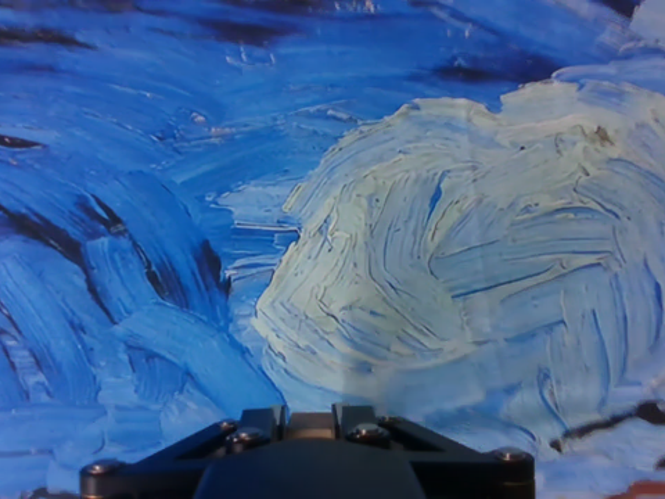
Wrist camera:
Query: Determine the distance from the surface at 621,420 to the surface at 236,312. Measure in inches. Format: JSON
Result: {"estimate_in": 7.8}
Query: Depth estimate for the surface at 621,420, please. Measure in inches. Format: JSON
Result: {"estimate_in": 12.5}
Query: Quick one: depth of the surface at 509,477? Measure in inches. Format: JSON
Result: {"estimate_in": 4.7}
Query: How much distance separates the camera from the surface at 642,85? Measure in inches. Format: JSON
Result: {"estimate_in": 11.9}
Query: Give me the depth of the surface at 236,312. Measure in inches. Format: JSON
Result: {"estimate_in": 12.2}
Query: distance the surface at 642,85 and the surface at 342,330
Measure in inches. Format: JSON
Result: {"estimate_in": 7.3}
